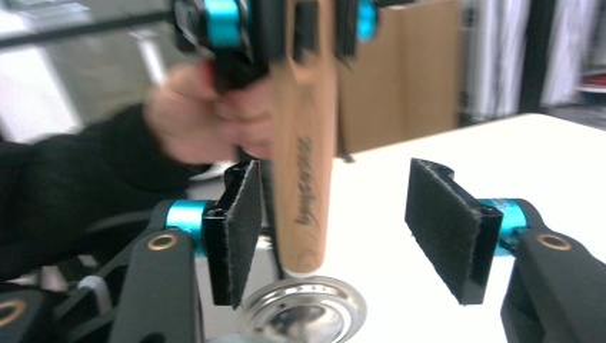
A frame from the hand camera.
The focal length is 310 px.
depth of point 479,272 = 7.4 centimetres
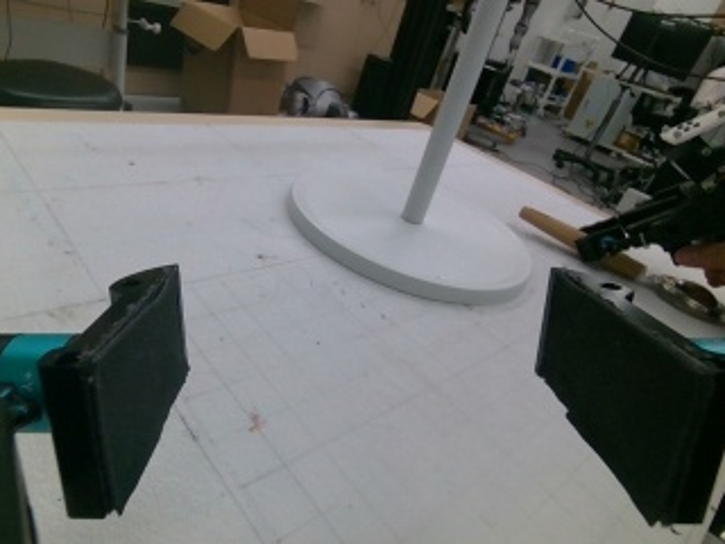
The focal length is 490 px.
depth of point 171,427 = 19.3 centimetres
